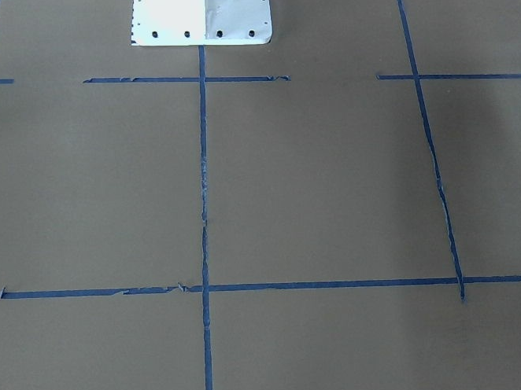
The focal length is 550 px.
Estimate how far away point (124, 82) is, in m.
0.984
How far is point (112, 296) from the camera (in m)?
0.822
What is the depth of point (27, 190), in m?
0.889
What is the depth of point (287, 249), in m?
0.870
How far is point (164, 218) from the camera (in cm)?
88.2
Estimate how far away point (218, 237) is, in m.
0.873
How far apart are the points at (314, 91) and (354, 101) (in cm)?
7.5
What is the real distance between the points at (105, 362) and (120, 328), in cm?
5.2
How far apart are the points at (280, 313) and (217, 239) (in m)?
0.154
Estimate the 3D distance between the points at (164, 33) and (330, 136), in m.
0.367
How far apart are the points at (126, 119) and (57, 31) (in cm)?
24.1
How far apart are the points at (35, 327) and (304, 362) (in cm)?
39.9
